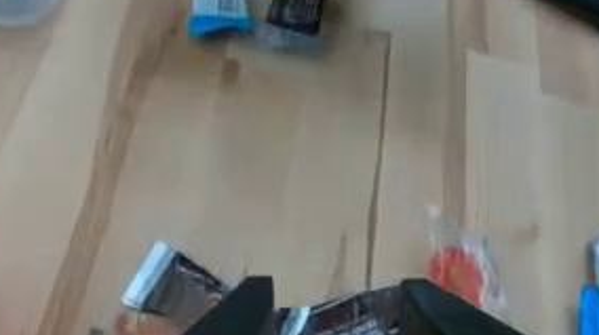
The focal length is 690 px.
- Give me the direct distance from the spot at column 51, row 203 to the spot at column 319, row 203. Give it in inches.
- 4.7 in
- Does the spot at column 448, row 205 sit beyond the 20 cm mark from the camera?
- yes
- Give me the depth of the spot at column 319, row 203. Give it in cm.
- 31.9 cm
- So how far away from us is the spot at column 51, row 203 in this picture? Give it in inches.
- 11.6 in
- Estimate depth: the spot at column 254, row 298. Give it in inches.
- 3.8 in
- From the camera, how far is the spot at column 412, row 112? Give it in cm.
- 35.8 cm
